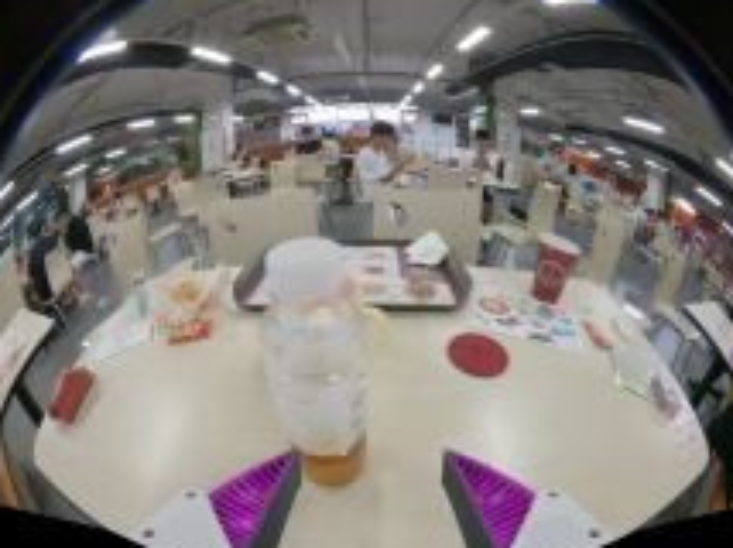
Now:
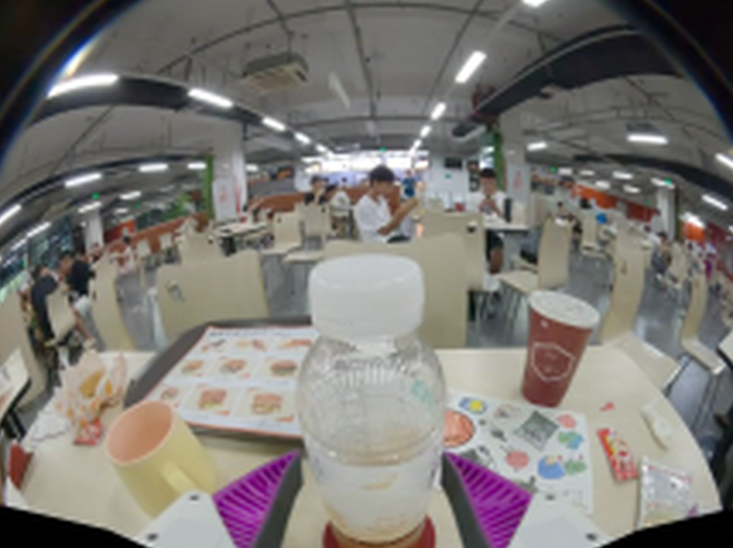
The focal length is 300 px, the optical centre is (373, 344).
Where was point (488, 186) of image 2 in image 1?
[481, 146]
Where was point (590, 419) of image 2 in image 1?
[577, 314]
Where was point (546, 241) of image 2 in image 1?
[536, 202]
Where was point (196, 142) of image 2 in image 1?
[185, 96]
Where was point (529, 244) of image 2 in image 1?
[518, 202]
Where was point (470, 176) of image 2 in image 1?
[459, 132]
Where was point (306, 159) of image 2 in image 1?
[293, 109]
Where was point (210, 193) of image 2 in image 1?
[197, 145]
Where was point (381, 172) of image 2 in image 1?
[383, 127]
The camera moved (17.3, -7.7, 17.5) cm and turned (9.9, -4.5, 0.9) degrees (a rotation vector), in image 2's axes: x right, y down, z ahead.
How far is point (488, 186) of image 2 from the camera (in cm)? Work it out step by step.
Match in image 1: (481, 146)
Lens distortion: too large to triangulate
Depth by eye ≈ 254.2 cm
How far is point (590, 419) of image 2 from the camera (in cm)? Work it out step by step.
Match in image 1: (577, 314)
Lens distortion: too large to triangulate
Depth by eye ≈ 28.8 cm
